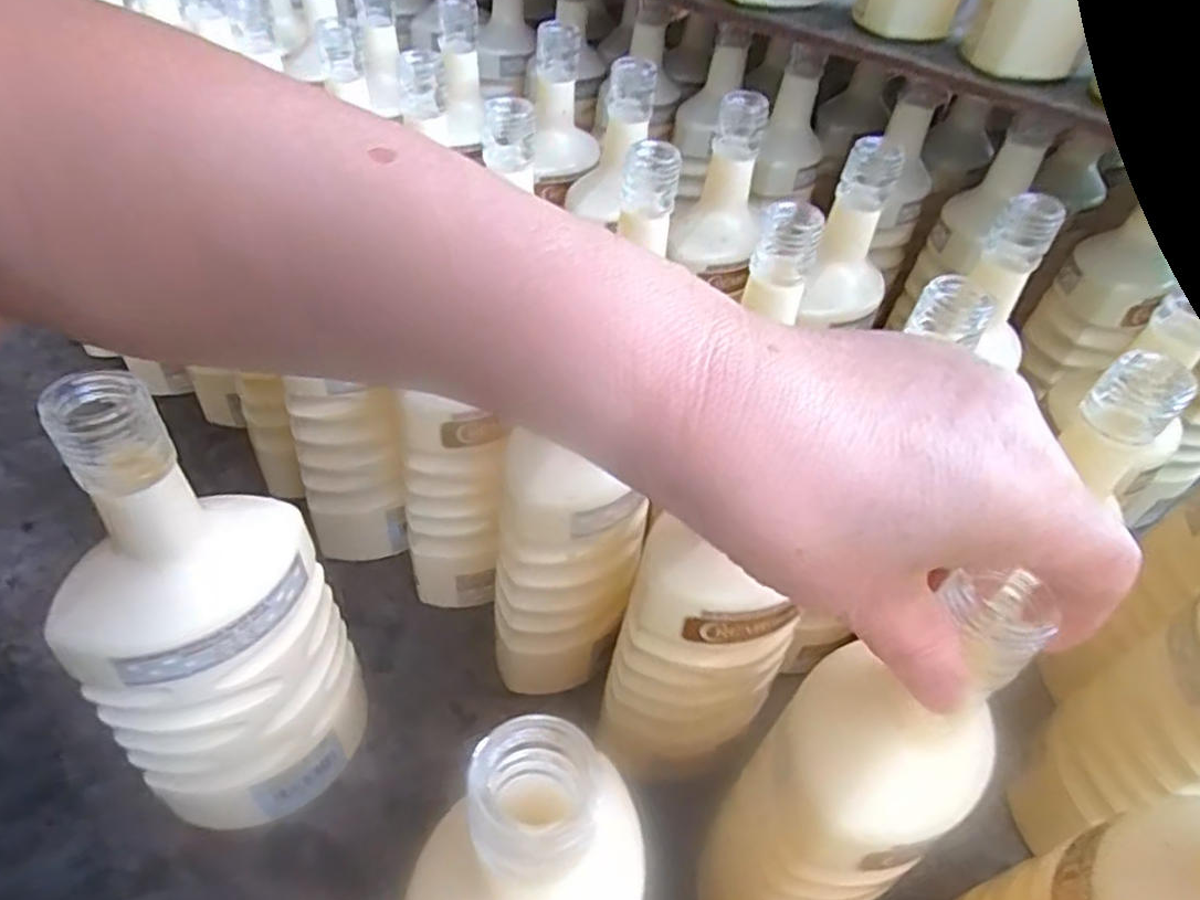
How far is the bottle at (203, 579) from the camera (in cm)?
32.1
